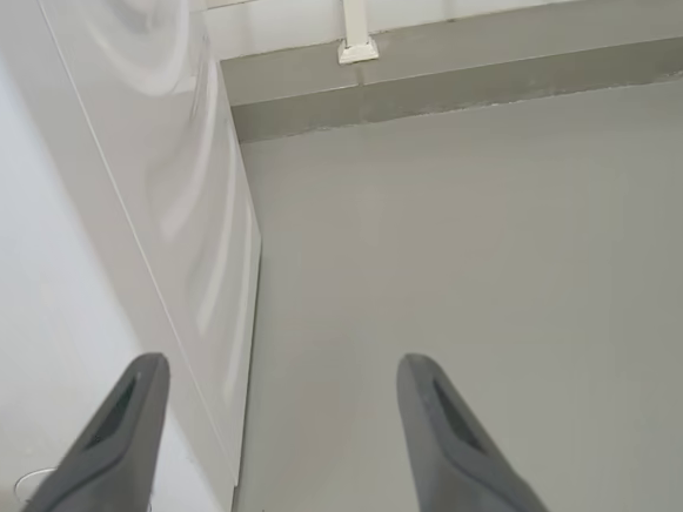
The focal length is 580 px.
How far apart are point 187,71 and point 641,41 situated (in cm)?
74.2

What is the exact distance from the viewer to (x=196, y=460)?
39.0 cm

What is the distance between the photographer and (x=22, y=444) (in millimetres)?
371

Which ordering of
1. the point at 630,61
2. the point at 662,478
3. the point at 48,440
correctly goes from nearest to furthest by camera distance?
the point at 48,440 < the point at 662,478 < the point at 630,61

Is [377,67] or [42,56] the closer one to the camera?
[42,56]

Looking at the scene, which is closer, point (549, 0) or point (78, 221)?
point (78, 221)

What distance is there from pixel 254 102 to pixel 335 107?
13.2 cm

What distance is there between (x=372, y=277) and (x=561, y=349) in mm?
215

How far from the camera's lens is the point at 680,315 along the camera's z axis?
59.0 centimetres

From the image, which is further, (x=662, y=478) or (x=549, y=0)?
(x=549, y=0)

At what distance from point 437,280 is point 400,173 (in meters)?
0.228

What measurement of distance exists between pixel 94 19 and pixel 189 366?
0.737 feet

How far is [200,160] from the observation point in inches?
18.78

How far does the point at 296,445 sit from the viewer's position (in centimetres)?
52.3

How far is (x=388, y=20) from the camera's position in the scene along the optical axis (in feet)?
3.450

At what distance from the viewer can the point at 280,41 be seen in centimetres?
104.8

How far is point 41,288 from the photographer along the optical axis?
0.281m

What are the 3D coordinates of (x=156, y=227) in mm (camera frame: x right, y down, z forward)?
(-115, -18, 354)

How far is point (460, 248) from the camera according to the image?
2.320ft

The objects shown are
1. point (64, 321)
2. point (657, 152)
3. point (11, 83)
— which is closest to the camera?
point (11, 83)

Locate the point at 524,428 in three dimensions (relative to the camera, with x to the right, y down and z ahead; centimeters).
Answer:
(15.7, 14.8, 51.4)

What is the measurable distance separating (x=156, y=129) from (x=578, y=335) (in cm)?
43.9

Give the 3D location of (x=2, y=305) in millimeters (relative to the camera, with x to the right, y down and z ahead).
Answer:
(-179, 27, 287)
